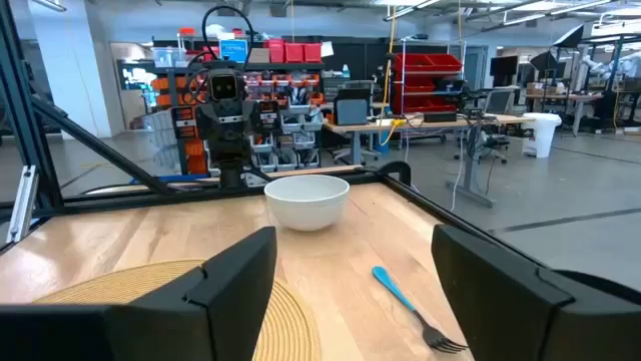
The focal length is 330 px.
The lateral move that lines the hand up with the fork is 4.0 in right.
The lateral move that lines the hand up with the teal handle is 2.5 in right.
Per the wrist feed, pointing the jaws at the fork needs a move down.
To be aimed dead at the teal handle, I should move in my camera view down.
